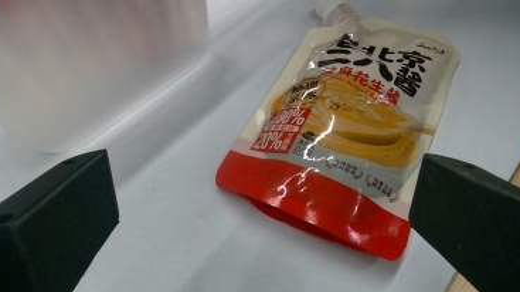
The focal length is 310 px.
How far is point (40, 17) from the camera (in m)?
0.119
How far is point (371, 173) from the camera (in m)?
0.136
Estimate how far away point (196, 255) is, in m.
0.144
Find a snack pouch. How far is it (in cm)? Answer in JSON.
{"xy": [330, 145], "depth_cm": 14.2}
